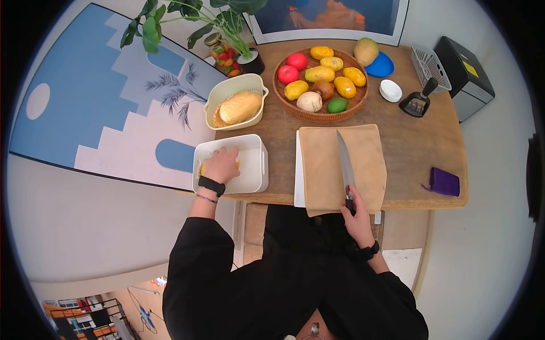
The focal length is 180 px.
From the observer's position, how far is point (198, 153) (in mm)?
557

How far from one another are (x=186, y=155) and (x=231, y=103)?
23.2 cm

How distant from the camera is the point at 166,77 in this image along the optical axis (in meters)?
0.444

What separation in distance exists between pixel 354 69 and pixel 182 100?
624 mm

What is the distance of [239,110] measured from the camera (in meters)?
0.558

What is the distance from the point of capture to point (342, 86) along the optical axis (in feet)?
1.606

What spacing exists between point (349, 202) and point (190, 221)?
0.412 metres

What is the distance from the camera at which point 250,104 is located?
562mm

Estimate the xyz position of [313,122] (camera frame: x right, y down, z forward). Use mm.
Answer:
(131, -187, 549)

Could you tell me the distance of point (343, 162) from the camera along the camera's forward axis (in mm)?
461

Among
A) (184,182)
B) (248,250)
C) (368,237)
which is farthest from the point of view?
(248,250)

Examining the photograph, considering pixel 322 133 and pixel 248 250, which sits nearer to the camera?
pixel 322 133

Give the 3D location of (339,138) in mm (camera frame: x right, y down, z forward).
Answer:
(185, -113, 466)

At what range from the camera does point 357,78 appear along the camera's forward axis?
1.570ft

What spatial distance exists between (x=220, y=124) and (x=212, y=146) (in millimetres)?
95

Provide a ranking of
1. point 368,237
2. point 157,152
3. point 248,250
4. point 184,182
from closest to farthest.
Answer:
1. point 368,237
2. point 157,152
3. point 184,182
4. point 248,250

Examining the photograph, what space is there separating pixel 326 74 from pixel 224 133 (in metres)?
0.441

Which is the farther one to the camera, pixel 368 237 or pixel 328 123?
pixel 328 123

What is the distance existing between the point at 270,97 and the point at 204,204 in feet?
1.542

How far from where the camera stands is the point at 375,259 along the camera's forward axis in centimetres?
34.3

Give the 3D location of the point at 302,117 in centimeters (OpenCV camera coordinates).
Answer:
(9.6, -20.4, 55.9)

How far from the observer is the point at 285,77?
54.6cm
